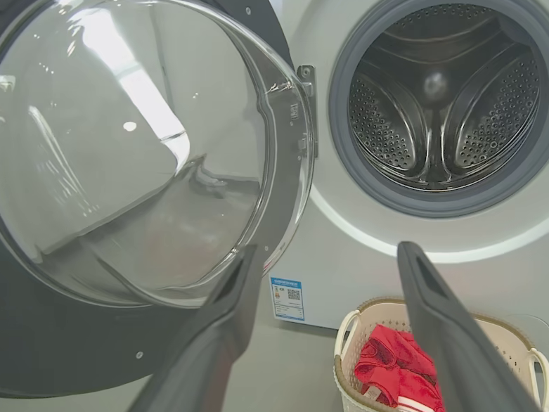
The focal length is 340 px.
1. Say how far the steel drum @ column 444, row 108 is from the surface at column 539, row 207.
0.214 m
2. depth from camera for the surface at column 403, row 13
0.449 m
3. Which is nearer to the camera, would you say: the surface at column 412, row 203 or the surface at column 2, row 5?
the surface at column 2, row 5
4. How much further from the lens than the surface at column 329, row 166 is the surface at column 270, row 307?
0.169 m
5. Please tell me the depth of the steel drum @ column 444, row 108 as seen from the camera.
0.502 m
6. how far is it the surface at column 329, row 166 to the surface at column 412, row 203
0.153 m
